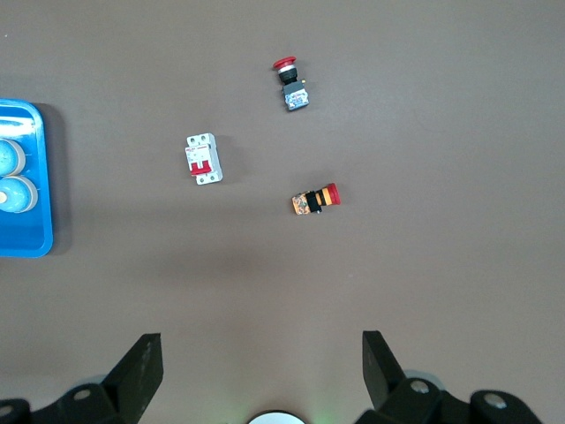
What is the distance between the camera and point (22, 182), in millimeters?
approximately 576 mm

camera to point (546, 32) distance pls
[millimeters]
approximately 540 mm

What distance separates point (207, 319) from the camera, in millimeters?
approximately 640 mm

